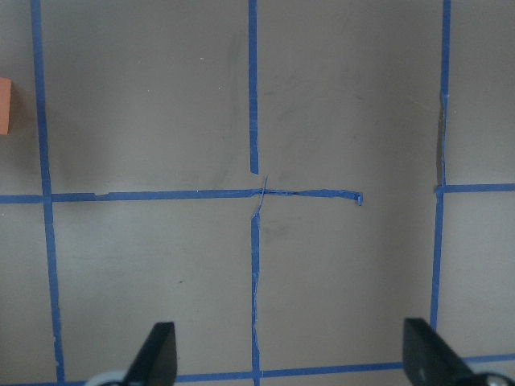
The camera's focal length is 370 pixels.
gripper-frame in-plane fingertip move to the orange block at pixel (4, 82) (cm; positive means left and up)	(29.6, 15.4)
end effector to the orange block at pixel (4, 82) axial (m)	0.264
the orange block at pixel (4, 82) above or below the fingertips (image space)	above
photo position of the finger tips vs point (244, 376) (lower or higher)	higher
